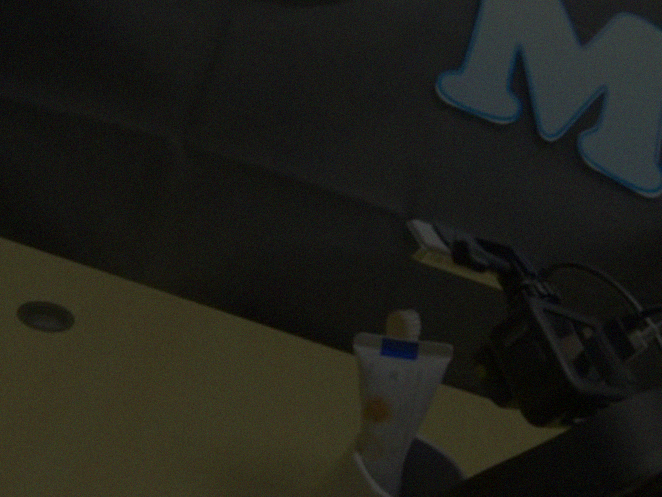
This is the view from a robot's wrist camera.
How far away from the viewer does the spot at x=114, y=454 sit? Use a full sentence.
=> The estimated depth of the spot at x=114, y=454 from the camera is 0.327 metres.
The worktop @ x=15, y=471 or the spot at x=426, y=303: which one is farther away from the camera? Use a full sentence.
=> Of the two, the worktop @ x=15, y=471 and the spot at x=426, y=303, the farther is the spot at x=426, y=303.
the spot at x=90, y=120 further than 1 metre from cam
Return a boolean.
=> false
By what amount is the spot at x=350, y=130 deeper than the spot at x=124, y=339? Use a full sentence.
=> Behind the spot at x=124, y=339, at a greater camera distance, sits the spot at x=350, y=130, by 0.252 metres.
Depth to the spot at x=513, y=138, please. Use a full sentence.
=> Relative to the camera, the spot at x=513, y=138 sits at a depth of 0.764 metres.
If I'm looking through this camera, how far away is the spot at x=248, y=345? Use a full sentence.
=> As far as I can tell, the spot at x=248, y=345 is 0.625 metres from the camera.
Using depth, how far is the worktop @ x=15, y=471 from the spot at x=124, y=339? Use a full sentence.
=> The straight-line distance between the worktop @ x=15, y=471 and the spot at x=124, y=339 is 0.253 metres.
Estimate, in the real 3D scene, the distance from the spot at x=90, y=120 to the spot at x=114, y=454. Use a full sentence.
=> The Euclidean distance from the spot at x=90, y=120 to the spot at x=114, y=454 measures 0.600 metres.
